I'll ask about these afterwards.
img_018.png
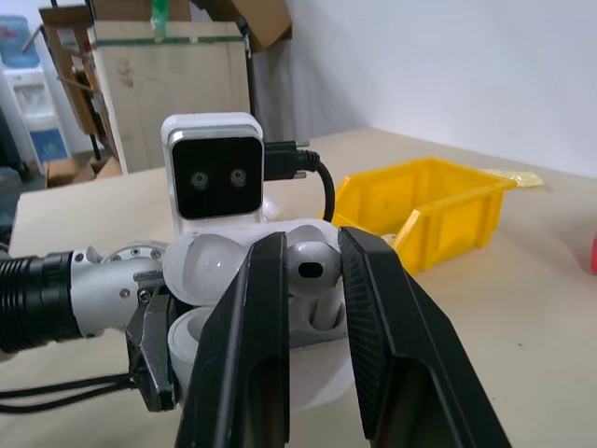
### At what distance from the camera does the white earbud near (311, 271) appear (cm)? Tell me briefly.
Close to 9.4 cm.

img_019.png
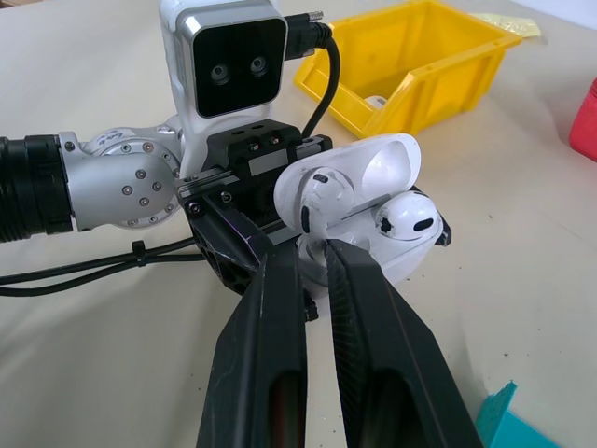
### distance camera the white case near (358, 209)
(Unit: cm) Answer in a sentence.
Its depth is about 12.3 cm.

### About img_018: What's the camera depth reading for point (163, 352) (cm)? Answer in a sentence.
I'd estimate 10.4 cm.

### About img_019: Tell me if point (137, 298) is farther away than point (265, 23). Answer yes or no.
yes

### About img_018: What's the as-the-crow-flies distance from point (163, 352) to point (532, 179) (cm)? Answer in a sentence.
It comes to 64.6 cm.

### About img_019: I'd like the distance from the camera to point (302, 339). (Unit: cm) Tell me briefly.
Somewhere near 6.2 cm.

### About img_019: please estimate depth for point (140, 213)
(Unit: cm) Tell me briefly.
Estimated at 21.2 cm.

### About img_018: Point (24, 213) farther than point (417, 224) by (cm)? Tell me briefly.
Close to 26.9 cm.

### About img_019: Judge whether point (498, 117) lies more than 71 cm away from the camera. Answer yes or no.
no

